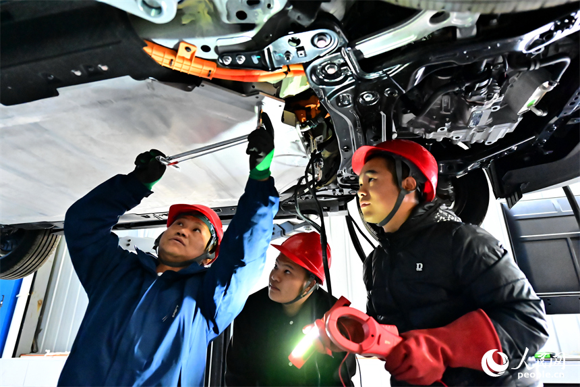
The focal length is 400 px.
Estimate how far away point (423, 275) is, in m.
1.14
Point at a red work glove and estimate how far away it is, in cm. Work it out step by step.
Position in the image: (442, 348)
Endpoints: (386, 369), (495, 329)
Size in pixels = √((495 - 386)² + (369 - 329)²) = 116 px
Real size ≈ 28.1 cm
Depth = focal length × real size / size in pixels = 400 × 28.1 / 116 = 96.9 cm
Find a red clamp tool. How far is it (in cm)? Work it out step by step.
Position in the image: (350, 327)
Endpoints: (296, 346), (397, 329)
Size in pixels = √((397 - 296)² + (346 - 329)²) = 102 px
Real size ≈ 25.7 cm
Depth = focal length × real size / size in pixels = 400 × 25.7 / 102 = 100.8 cm
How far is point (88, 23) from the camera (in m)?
1.05
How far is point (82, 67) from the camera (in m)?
1.11
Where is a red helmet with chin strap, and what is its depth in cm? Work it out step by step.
Position in the image: (407, 156)
Endpoints: (359, 148), (438, 171)
Size in pixels = √((438 - 359)² + (171 - 148)²) = 82 px
Real size ≈ 27.5 cm
Depth = focal length × real size / size in pixels = 400 × 27.5 / 82 = 134.1 cm
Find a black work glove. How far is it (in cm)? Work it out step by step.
Position in the image: (261, 149)
Endpoints: (257, 179), (265, 113)
Size in pixels = √((265 - 257)² + (179 - 113)²) = 66 px
Real size ≈ 22.6 cm
Depth = focal length × real size / size in pixels = 400 × 22.6 / 66 = 137.0 cm
